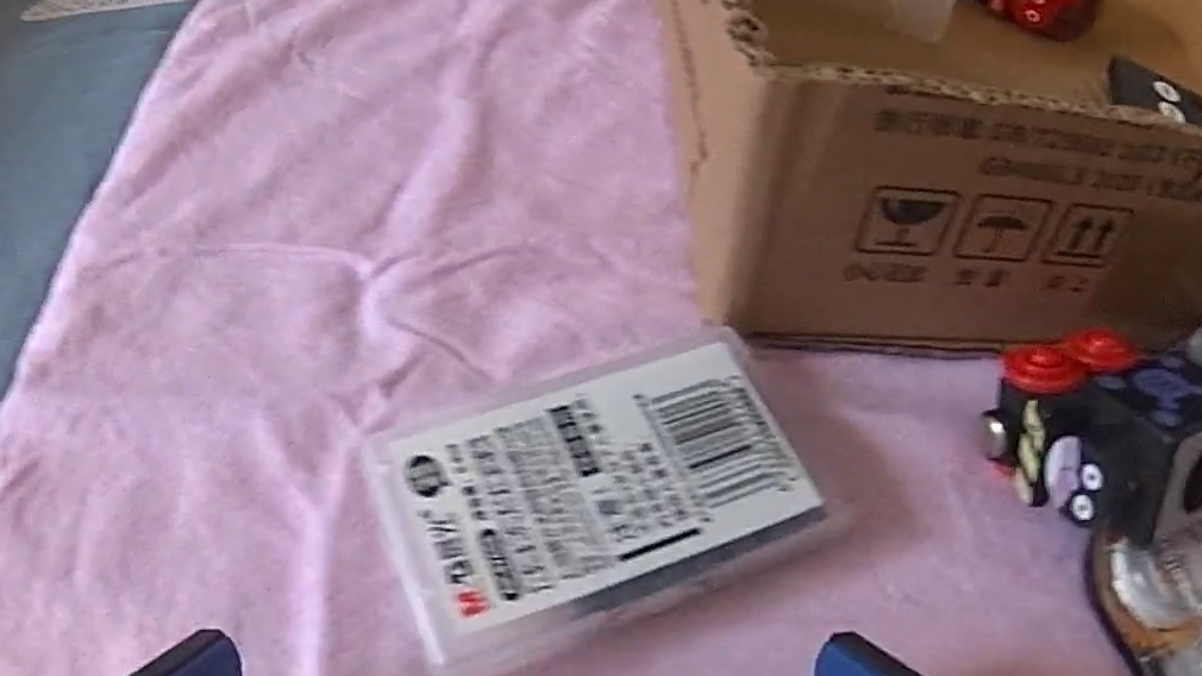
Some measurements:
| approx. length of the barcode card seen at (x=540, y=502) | 3 in |
